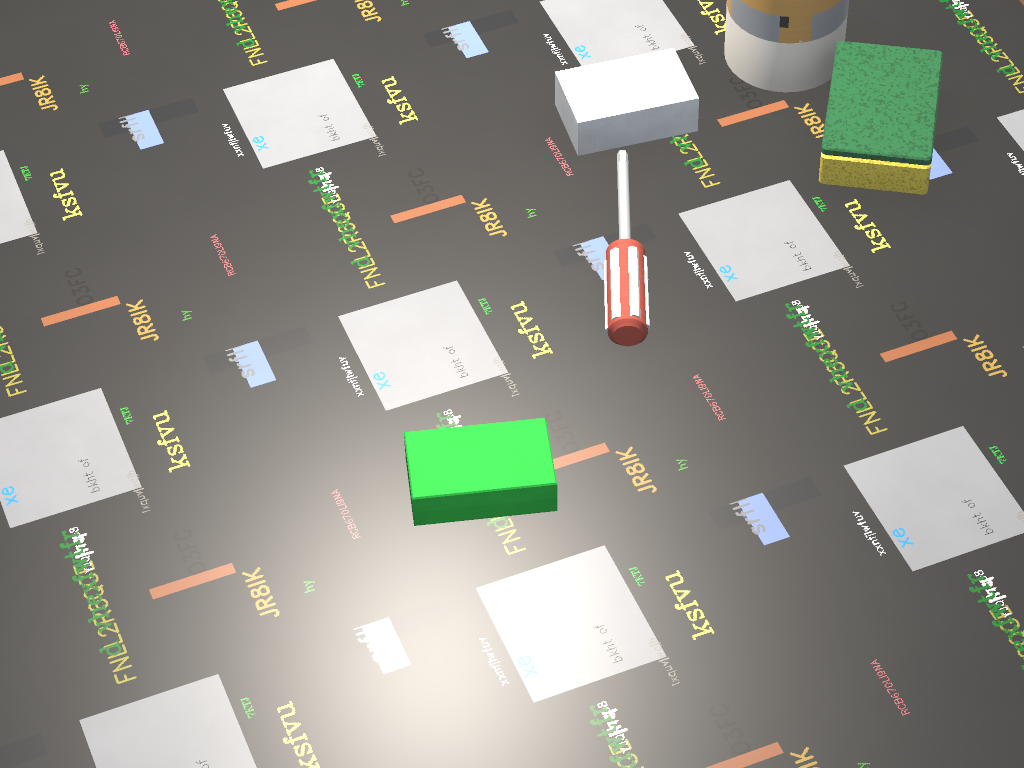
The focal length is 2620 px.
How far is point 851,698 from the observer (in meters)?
1.34

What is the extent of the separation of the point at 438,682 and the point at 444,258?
1.013 feet

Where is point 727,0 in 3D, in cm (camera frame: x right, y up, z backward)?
(13.5, 24.0, -164.2)

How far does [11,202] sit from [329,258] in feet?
0.67

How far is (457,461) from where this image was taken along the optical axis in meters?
1.42

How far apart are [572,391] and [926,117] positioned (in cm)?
29.1

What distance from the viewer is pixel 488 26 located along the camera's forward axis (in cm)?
169.9

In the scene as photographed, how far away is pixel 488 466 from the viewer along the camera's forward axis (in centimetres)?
141.4

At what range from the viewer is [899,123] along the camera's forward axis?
1583 mm

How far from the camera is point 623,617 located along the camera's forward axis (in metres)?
1.37

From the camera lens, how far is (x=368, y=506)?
4.685 feet

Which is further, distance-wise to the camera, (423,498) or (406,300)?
(406,300)

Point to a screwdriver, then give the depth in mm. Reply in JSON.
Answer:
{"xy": [626, 274], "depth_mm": 1510}

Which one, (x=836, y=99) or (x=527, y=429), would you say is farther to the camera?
(x=836, y=99)

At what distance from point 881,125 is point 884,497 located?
0.882ft

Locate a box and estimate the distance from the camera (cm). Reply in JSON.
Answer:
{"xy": [480, 471], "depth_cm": 141.2}

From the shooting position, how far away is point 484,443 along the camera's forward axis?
1.43 metres

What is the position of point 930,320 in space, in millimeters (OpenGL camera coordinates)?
(242, 37, -1514)

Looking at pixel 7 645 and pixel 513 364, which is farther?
pixel 513 364
